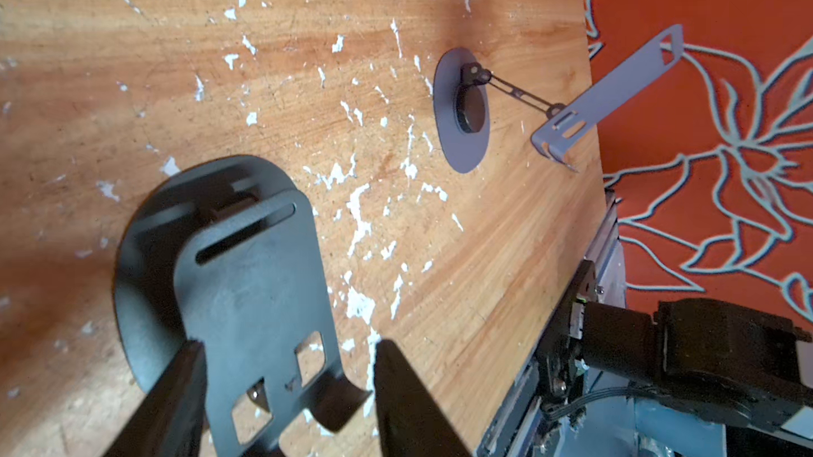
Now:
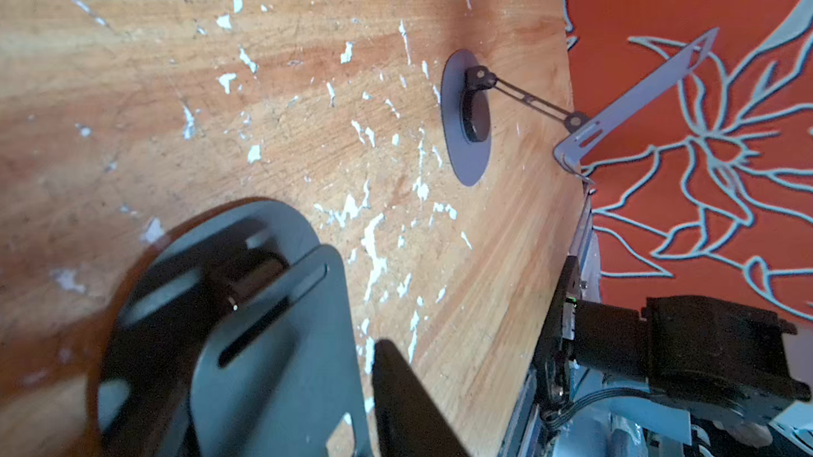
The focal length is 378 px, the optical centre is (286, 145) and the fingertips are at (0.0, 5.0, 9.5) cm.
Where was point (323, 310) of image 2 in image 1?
[292, 240]
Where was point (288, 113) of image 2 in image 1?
[282, 89]
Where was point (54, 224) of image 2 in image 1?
[100, 149]
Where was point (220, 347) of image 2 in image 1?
[197, 248]
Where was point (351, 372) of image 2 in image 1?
[320, 299]
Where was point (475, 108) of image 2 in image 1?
[468, 102]
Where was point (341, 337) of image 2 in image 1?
[309, 266]
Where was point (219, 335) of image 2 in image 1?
[197, 239]
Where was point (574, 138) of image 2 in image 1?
[553, 127]
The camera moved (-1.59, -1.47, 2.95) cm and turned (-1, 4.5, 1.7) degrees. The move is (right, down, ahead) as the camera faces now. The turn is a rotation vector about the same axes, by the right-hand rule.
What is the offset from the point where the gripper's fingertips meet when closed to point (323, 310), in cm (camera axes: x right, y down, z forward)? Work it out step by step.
Same point in image 1: (292, 240)
Lens distortion: small
Corrected for the turn = (292, 240) rotated by (1, -4.5, -1.7) degrees = (265, 233)
Shift in y = 233 - 310 = -77 px
Pixels from centre = 233 - 145 = 88 px
Depth = (focal length · move down - pixels from centre · move ahead) / shift = (378 · (-1.47) - 88 · 2.95) / (-77) = (-555.66 - 259.6) / (-77) = -815.26 / (-77) = 10.6 cm
Right of the camera ≈ 1.0 cm
Down from the camera ≈ 4.3 cm
Offset = (right, down, depth) - fingertips = (1.0, 4.3, 10.6) - (0.0, 5.0, 9.5) = (1.0, -0.7, 1.1) cm
Between the fingers? maybe
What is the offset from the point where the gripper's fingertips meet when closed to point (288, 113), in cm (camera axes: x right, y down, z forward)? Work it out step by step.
Same point in image 1: (282, 89)
Lens distortion: small
Corrected for the turn = (282, 89) rotated by (1, -4.5, -1.7) degrees = (250, 83)
Shift in x = 250 - 288 = -38 px
Pixels from centre = 250 - 286 = -36 px
Depth = (focal length · move right - pixels from centre · move ahead) / shift = (378 · (-1.59) - (-36) · 2.95) / (-38) = (-601.02 - (-106.2)) / (-38) = -494.82 / (-38) = 13.0 cm
Right of the camera = (x - centre x) · depth / focal length = (288 - 286) · 13.0 / 378 = 0.1 cm
Down from the camera = (y - centre y) · depth / focal length = (113 - 145) · 13.0 / 378 = -1.1 cm
Offset = (right, down, depth) - fingertips = (0.1, -1.1, 13.0) - (0.0, 5.0, 9.5) = (0.1, -6.1, 3.5) cm
Between the fingers? no
